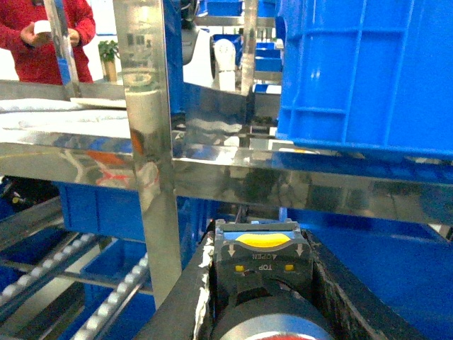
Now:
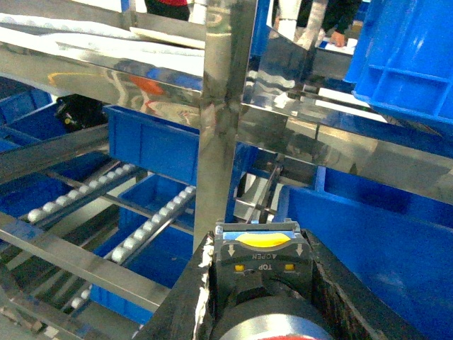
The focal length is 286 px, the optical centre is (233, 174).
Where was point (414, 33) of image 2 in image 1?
[309, 72]
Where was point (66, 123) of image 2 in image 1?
[14, 202]
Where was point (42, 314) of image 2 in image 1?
out of view
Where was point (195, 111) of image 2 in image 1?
[129, 174]
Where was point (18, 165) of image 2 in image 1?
out of view
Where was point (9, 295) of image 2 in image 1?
out of view
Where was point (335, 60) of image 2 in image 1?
[274, 101]
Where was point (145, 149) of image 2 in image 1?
[102, 216]
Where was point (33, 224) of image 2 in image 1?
out of view
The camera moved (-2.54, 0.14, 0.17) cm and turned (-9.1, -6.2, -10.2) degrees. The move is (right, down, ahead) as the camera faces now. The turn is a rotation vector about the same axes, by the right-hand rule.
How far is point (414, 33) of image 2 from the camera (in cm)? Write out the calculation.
In image 1: (309, 72)
Lens distortion: small
Corrected for the turn = (309, 72) rotated by (9.1, 6.2, 10.2) degrees = (373, 32)
Disparity in x = 373 − 414 = -41 px
Pixels from centre = 373 − 233 = 140 px
Depth = (focal length × move right − pixels from centre × move ahead) / disparity = (286 × (-2.54) − 140 × 0.17) / (-41) = (-726.44 − 23.8) / (-41) = -750.24 / (-41) = 18.3 cm
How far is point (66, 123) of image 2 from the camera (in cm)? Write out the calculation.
In image 1: (14, 202)
Lens distortion: small
Corrected for the turn = (14, 202) rotated by (9.1, 6.2, 10.2) degrees = (61, 122)
Disparity in x = 61 − 66 = -5 px, too small to triangulate
Depth ≈ 121.2 cm
